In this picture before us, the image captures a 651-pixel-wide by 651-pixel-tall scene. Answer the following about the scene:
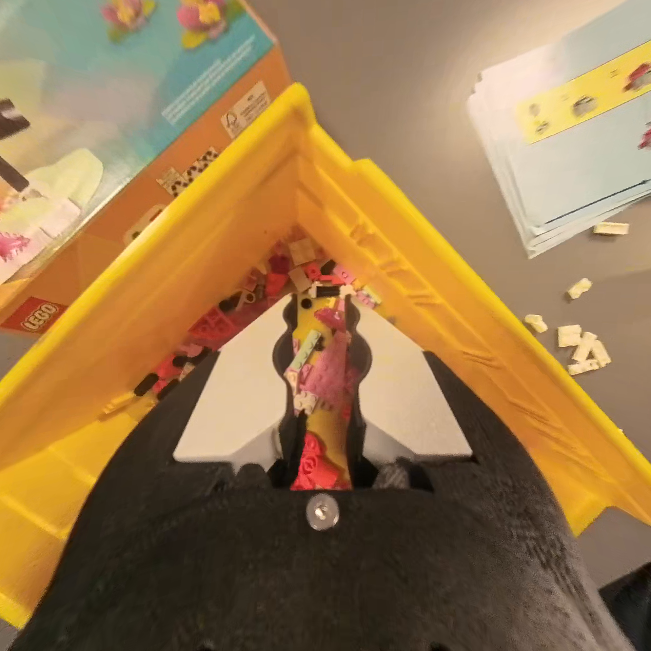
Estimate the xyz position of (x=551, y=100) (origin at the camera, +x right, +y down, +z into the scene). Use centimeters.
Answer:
(16.6, -16.5, 20.1)

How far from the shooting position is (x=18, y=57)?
0.115m

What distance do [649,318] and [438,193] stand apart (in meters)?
0.208

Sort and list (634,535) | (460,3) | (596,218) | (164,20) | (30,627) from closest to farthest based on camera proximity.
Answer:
(30,627) < (164,20) < (460,3) < (596,218) < (634,535)

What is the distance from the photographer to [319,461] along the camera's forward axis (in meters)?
0.196

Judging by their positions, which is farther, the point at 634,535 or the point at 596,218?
the point at 634,535

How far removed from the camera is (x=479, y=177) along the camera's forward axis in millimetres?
203

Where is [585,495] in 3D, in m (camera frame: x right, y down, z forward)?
(0.174, 0.113, 0.182)

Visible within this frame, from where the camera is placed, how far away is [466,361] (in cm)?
16.8

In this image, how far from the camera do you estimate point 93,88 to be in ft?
0.391

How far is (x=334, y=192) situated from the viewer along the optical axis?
0.123 m

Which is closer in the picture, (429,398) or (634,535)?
(429,398)

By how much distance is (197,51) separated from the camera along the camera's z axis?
12.2cm

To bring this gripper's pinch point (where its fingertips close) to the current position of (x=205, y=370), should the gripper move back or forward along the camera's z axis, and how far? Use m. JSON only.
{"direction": "back", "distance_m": 0.065}

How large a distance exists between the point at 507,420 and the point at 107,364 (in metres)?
0.251

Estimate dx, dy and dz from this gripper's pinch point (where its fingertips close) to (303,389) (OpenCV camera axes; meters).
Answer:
(-0.016, 0.062, 0.045)

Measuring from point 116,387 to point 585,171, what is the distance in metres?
0.358

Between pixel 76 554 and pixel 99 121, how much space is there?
15.9 centimetres

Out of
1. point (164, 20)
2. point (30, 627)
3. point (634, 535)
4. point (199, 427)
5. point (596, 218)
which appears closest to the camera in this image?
point (30, 627)

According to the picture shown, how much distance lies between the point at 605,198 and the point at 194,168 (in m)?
0.293

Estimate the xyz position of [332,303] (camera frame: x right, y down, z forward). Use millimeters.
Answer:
(5, -15, 192)

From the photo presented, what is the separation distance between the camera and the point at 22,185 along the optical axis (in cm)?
11.9

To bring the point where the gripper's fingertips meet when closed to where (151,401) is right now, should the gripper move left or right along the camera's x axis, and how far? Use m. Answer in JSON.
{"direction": "left", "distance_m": 0.122}

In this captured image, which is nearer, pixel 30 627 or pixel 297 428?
pixel 30 627

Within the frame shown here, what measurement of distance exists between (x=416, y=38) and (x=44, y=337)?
27.5 cm

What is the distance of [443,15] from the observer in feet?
0.622

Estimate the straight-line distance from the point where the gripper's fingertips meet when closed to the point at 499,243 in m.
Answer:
0.153
